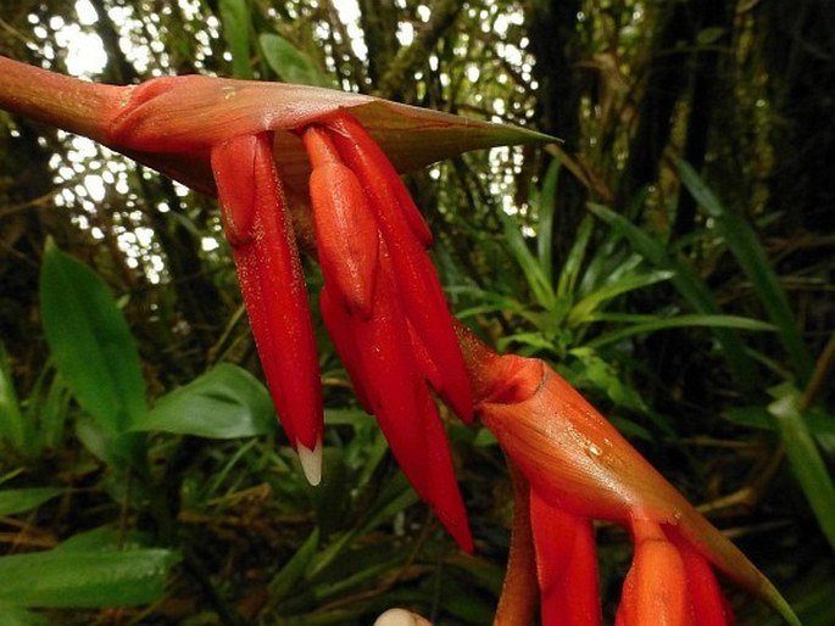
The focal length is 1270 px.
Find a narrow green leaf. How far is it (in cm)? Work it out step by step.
Position in the image: (753, 268)
Edges: (683, 161), (810, 373)
Size in pixels = sqrt((810 - 683)**2 + (373 - 161)**2) = 247 px
Physical size ~ 25.0 cm
Depth = focal length * physical size / size in pixels = 1270 * 25.0 / 247 = 128.5 cm
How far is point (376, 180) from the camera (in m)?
0.528
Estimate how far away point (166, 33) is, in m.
1.565
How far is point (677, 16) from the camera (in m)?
1.722
